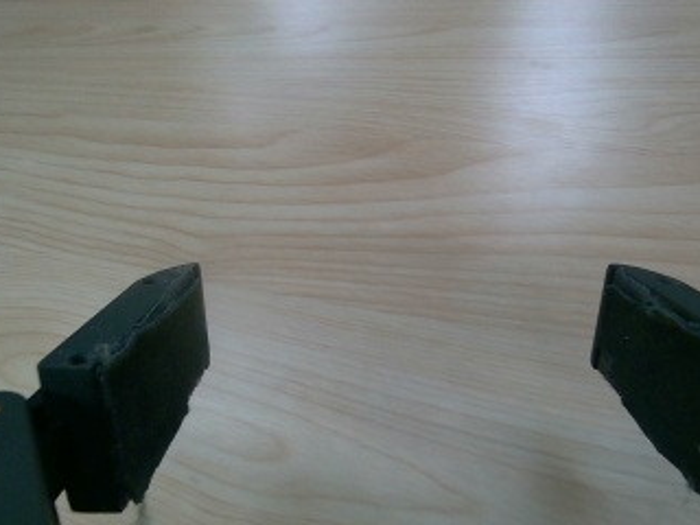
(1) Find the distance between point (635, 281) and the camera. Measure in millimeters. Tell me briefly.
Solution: About 81 mm.
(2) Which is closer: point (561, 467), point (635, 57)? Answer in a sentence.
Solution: Point (561, 467) is in front.
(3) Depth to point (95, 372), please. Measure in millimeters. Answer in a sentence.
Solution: I'd say 61 mm.
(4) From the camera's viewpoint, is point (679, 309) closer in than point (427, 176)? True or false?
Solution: True.
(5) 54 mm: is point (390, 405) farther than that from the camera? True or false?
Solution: True.
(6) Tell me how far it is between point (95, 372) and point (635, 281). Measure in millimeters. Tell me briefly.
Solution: Straight line: 85 mm.
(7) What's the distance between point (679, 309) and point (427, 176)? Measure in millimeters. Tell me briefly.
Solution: roughly 122 mm
